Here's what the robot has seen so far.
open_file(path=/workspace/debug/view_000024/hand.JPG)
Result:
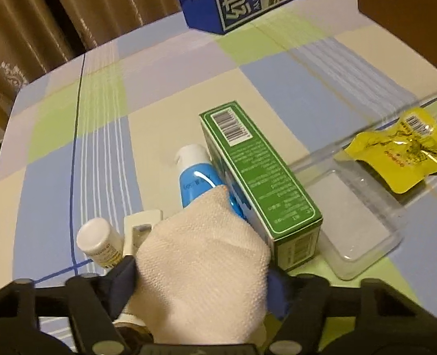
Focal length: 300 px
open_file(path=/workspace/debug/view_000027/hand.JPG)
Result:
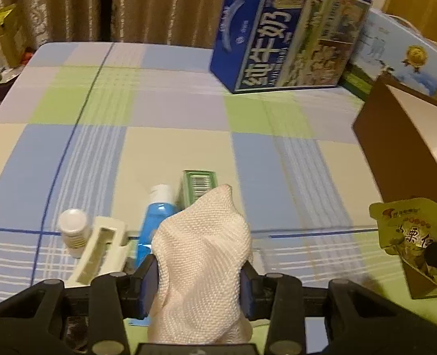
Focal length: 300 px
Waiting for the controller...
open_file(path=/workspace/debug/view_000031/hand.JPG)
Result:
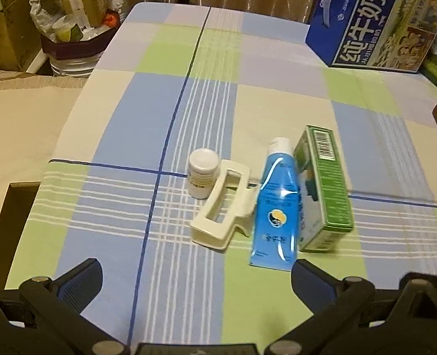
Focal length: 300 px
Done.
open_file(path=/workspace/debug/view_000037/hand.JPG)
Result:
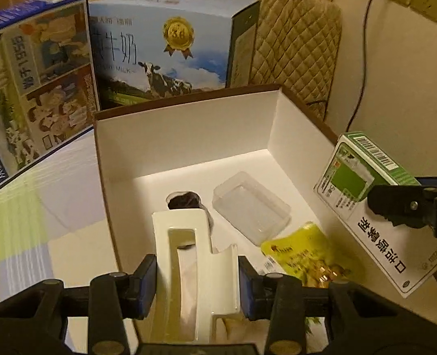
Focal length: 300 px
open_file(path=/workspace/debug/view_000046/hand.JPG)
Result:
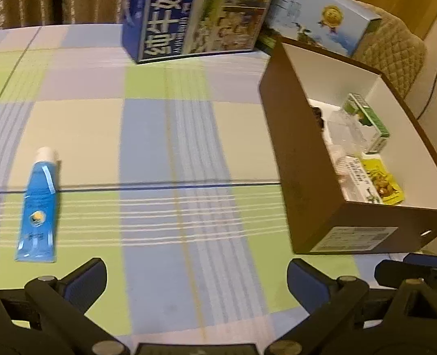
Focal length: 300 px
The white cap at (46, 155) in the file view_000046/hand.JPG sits 322 mm from the camera.
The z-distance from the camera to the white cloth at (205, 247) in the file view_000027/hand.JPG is 139 mm.
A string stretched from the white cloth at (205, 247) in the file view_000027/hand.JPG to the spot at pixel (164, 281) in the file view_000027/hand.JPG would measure 25 mm.
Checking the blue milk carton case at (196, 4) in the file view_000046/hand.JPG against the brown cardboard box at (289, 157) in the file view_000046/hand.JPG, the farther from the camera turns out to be the blue milk carton case.
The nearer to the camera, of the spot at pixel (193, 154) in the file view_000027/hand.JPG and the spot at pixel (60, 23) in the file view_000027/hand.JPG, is the spot at pixel (193, 154) in the file view_000027/hand.JPG.
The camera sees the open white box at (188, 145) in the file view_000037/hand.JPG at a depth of 396 mm.
